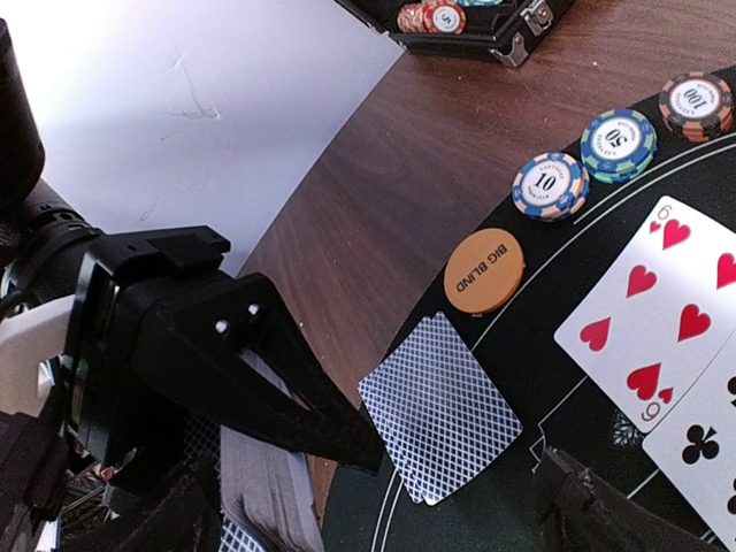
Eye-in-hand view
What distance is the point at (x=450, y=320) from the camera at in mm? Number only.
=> 207
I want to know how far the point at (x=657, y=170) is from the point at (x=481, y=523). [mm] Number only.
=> 181
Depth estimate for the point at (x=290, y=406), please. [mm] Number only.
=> 101
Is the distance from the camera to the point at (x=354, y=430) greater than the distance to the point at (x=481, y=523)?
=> No.
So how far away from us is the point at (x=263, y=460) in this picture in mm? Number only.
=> 92
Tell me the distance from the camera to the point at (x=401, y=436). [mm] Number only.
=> 193
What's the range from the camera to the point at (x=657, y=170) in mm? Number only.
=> 147
